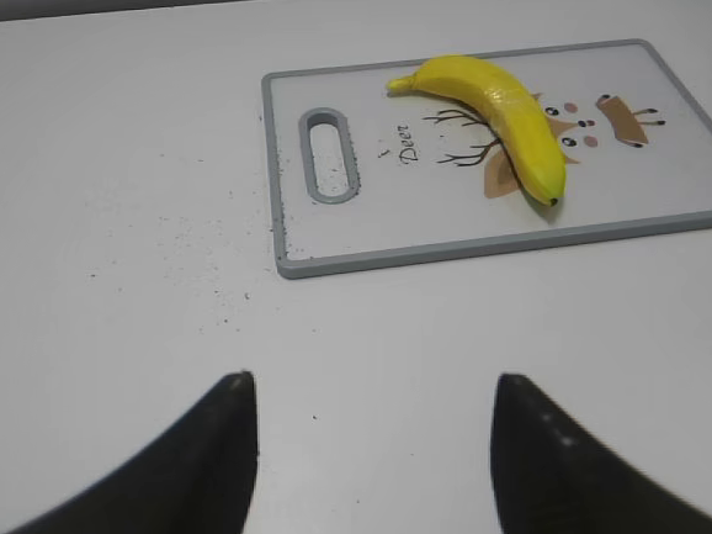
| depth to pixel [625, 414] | 342 millimetres |
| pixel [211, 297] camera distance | 404 millimetres |
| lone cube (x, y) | not in frame |
